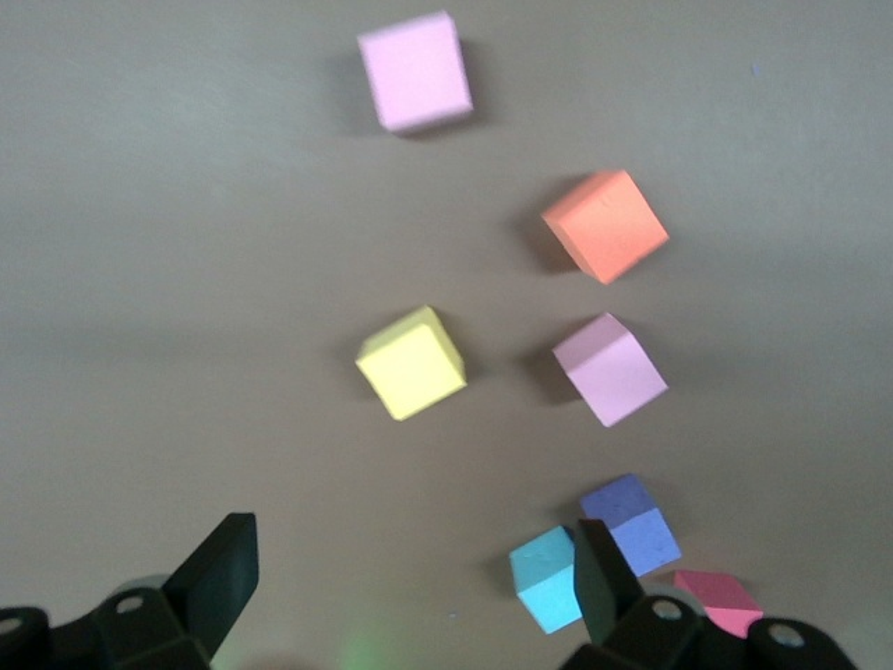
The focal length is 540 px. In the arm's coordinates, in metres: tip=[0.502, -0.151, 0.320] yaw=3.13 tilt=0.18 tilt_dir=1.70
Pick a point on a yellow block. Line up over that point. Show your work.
Yellow block: at (410, 362)
Where the gripper would land: (428, 330)
Gap right in the image ≈ -0.015 m
Gap up in the image ≈ -0.025 m
Image right, in the arm's axes = (cos(yaw), sin(yaw)) = (cos(3.13), sin(3.13)) = (-1.000, 0.012)
Image up, in the arm's axes = (-sin(yaw), cos(yaw)) = (-0.012, -1.000)
Move = gap right × image right + gap up × image up = -0.015 × (-1.000, 0.012) + (-0.025) × (-0.012, -1.000) = (0.015, 0.025) m
Goal = tip + move = (0.502, -0.151) + (0.015, 0.025) = (0.517, -0.126) m
Distance to move = √(0.015² + 0.025²) = 0.029 m
Lined up to begin with (within 0.02 m)? 0.029 ≥ 0.02, so no
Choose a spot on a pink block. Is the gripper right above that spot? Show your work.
Pink block: at (410, 56)
Where the gripper would land: (428, 330)
Gap right in the image ≈ -0.006 m
Gap up in the image ≈ 0.193 m
Image right, in the arm's axes = (cos(yaw), sin(yaw)) = (cos(3.13), sin(3.13)) = (-1.000, 0.012)
Image up, in the arm's axes = (-sin(yaw), cos(yaw)) = (-0.012, -1.000)
Move = gap right × image right + gap up × image up = -0.006 × (-1.000, 0.012) + 0.193 × (-0.012, -1.000) = (0.004, -0.193) m
Goal = tip + move = (0.502, -0.151) + (0.004, -0.193) = (0.506, -0.344) m
Distance to move = √(0.004² + (-0.193)²) = 0.193 m
Lined up (within 0.02 m)? 0.193 ≥ 0.02, so no
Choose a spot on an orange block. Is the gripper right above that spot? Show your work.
Orange block: at (606, 224)
Where the gripper would land: (428, 330)
Gap right in the image ≈ 0.133 m
Gap up in the image ≈ 0.080 m
Image right, in the arm's axes = (cos(yaw), sin(yaw)) = (cos(3.13), sin(3.13)) = (-1.000, 0.012)
Image up, in the arm's axes = (-sin(yaw), cos(yaw)) = (-0.012, -1.000)
Move = gap right × image right + gap up × image up = 0.133 × (-1.000, 0.012) + 0.080 × (-0.012, -1.000) = (-0.134, -0.078) m
Goal = tip + move = (0.502, -0.151) + (-0.134, -0.078) = (0.368, -0.229) m
Distance to move = √((-0.134)² + (-0.078)²) = 0.155 m
Lined up (within 0.02 m)? 0.155 ≥ 0.02, so no
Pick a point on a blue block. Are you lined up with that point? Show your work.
Blue block: at (544, 561)
Where the gripper would land: (428, 330)
Gap right in the image ≈ 0.104 m
Gap up in the image ≈ -0.238 m
Image right, in the arm's axes = (cos(yaw), sin(yaw)) = (cos(3.13), sin(3.13)) = (-1.000, 0.012)
Image up, in the arm's axes = (-sin(yaw), cos(yaw)) = (-0.012, -1.000)
Move = gap right × image right + gap up × image up = 0.104 × (-1.000, 0.012) + (-0.238) × (-0.012, -1.000) = (-0.101, 0.239) m
Goal = tip + move = (0.502, -0.151) + (-0.101, 0.239) = (0.401, 0.088) m
Distance to move = √((-0.101)² + 0.239²) = 0.259 m
Lined up (within 0.02 m)? 0.259 ≥ 0.02, so no
